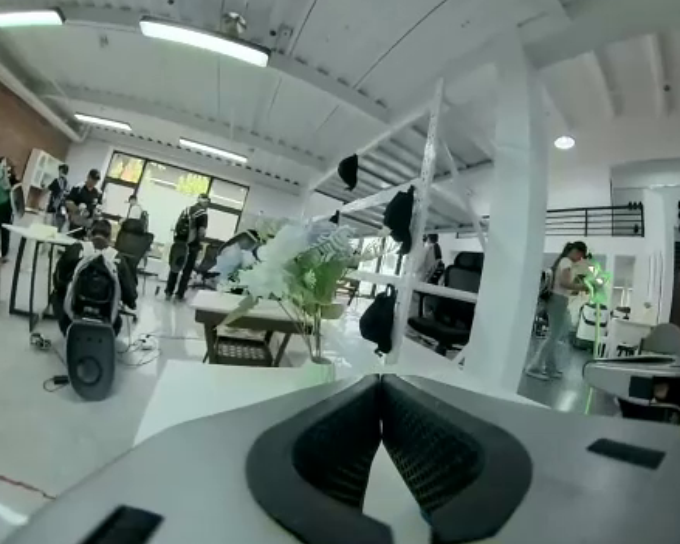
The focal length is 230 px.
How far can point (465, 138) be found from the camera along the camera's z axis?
3.961 feet

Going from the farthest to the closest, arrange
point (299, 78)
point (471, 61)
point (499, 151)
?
1. point (299, 78)
2. point (471, 61)
3. point (499, 151)

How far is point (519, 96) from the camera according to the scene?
0.981m

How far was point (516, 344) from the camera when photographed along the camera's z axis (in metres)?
0.949

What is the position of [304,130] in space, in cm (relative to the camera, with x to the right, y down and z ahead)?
(-67.2, -241.6, 370.1)

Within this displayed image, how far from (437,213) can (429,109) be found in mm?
642

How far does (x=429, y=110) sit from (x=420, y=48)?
4.531 ft

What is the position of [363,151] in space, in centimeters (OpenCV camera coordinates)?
(16.0, -93.5, 168.0)

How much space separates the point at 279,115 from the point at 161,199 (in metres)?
3.970

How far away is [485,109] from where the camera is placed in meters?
1.983

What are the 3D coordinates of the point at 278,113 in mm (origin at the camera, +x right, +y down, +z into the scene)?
(-1058, -2498, 3323)

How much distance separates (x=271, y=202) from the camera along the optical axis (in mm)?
5729

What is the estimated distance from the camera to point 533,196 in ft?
3.099

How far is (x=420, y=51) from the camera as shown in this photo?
161.6 centimetres

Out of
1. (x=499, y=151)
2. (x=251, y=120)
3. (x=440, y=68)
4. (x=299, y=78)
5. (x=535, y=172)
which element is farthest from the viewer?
(x=251, y=120)

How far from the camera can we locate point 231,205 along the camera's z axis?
579.7cm

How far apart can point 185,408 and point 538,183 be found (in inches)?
65.00

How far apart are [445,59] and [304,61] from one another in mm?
1528

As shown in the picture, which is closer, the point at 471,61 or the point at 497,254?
the point at 497,254

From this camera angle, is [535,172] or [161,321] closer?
[535,172]

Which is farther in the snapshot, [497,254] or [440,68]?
[440,68]

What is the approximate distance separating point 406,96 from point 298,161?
274.9 cm

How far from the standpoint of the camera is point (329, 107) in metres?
2.906
